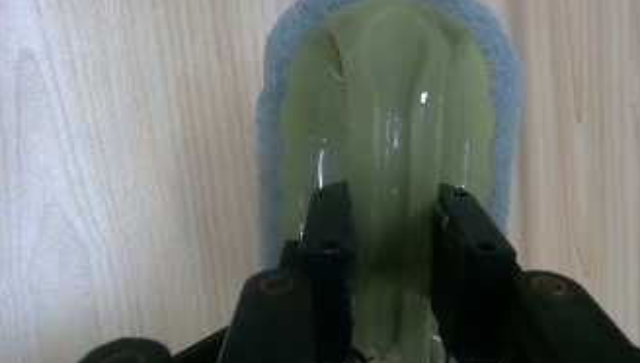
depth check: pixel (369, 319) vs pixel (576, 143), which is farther Pixel (576, 143)
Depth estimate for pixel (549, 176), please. 9.7 inches
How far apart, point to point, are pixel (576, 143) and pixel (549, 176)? 1.1 inches
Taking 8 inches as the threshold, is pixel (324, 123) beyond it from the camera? Nope
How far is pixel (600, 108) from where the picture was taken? 10.0 inches
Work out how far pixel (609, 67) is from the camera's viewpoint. 10.1 inches
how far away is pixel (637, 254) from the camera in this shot 10.6 inches
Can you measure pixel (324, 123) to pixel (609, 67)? 9.6 inches
